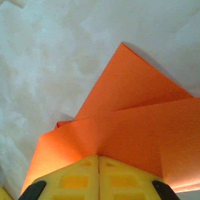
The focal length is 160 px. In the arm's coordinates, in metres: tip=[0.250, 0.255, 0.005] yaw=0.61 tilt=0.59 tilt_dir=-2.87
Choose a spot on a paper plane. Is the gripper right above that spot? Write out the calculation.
Paper plane: at (145, 125)
Spot straight below the gripper: (100, 163)
Gap right in the picture ≈ 0.025 m
Gap up in the picture ≈ 0.030 m
Picture right, in the arm's axes = (cos(yaw), sin(yaw)) = (cos(0.61), sin(0.61)) = (0.820, 0.573)
Picture up, in the arm's axes = (-sin(yaw), cos(yaw)) = (-0.573, 0.820)
Move = gap right * picture right + gap up * picture up = 0.025 * (0.820, 0.573) + 0.030 * (-0.573, 0.820) = (0.003, 0.039) m
New position = tip + move = (0.250, 0.255) + (0.003, 0.039) = (0.253, 0.294) m
Length of the move = sqrt(0.003^2 + 0.039^2) = 0.039 m
Lined up (within 0.02 m)? 0.039 >= 0.02, so no
